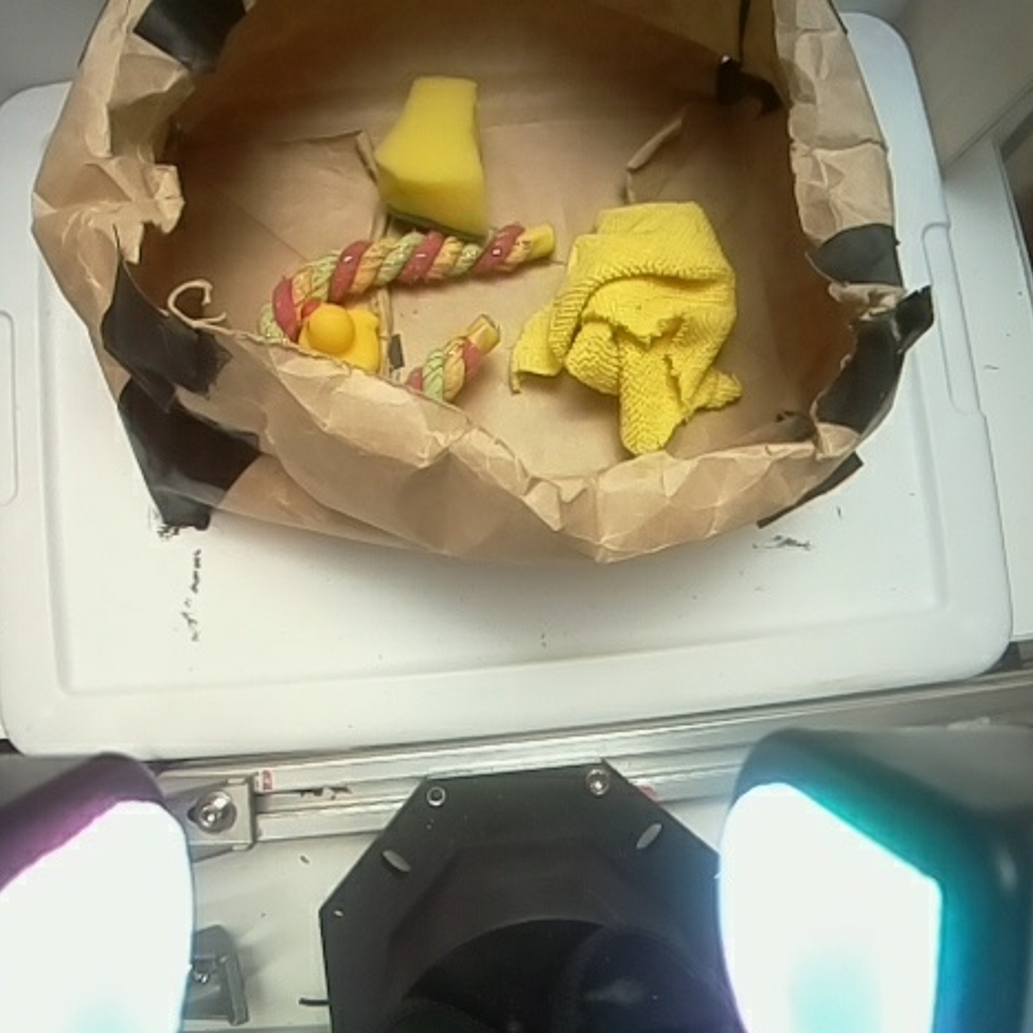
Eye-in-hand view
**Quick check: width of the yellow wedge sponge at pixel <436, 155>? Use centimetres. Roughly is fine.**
4

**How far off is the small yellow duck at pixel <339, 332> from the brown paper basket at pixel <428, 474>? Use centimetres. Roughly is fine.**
11

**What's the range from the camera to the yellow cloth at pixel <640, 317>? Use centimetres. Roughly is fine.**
26

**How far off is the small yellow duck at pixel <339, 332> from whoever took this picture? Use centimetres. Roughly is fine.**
27

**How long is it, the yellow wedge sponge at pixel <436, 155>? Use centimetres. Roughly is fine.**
6

